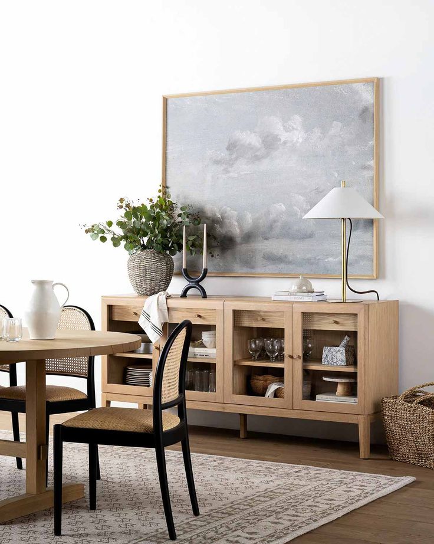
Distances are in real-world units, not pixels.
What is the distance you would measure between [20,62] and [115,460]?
296cm

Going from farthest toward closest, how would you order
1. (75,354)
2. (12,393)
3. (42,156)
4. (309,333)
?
1. (42,156)
2. (309,333)
3. (12,393)
4. (75,354)

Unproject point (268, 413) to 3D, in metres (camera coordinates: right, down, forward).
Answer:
(0.27, 0.75, 4.26)

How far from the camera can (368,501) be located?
324 cm

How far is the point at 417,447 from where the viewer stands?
12.8 feet

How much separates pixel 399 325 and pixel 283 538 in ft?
6.10

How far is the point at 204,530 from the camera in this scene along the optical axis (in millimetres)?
2871

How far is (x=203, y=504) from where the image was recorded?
126 inches

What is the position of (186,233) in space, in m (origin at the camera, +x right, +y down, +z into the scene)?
(-0.18, -0.23, 4.83)

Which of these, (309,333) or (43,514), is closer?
(43,514)

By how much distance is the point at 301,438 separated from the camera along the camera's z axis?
14.9ft

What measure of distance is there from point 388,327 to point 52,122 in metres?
2.65

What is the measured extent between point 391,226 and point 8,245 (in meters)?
2.69

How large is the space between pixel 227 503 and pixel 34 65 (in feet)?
11.4

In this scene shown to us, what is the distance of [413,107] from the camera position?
4316 mm

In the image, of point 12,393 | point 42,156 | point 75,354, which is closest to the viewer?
point 75,354

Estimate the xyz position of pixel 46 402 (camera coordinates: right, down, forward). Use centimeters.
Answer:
(-72, 55, 341)

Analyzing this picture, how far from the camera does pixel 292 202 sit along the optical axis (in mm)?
4602

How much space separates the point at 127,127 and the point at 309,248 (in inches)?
57.9

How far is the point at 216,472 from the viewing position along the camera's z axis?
3.69 m

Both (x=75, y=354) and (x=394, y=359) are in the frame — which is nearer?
(x=75, y=354)

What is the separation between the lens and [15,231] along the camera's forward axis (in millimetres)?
5555

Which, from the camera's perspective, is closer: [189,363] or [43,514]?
[43,514]
